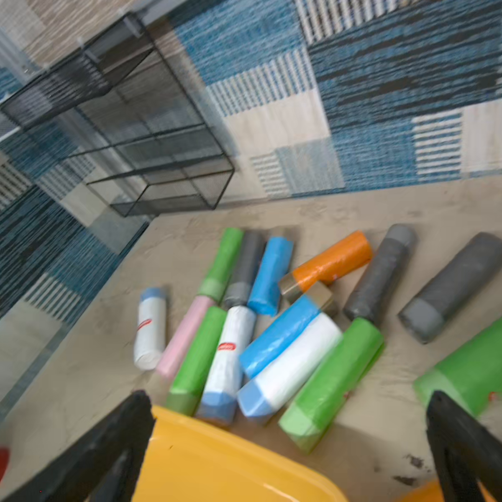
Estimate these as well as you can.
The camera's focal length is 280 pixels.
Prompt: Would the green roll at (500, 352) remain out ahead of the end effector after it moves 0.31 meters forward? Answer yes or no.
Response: No.

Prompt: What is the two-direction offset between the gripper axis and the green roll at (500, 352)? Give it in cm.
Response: 20.4 centimeters to the right / 11.7 centimeters down.

